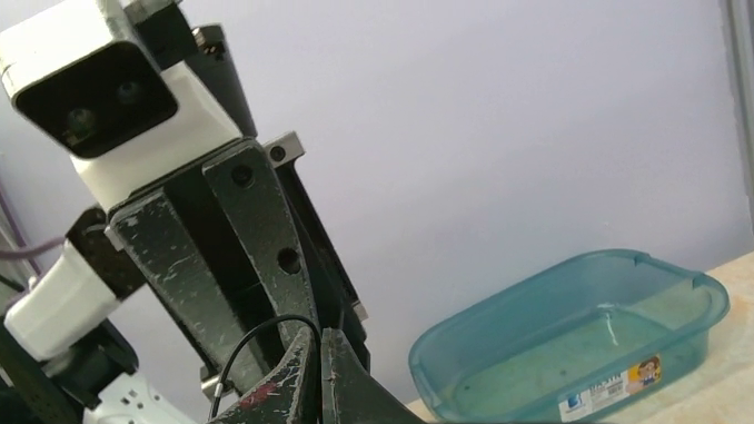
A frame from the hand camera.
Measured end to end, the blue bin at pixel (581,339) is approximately 37 cm.
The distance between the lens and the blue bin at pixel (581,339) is 70 cm.
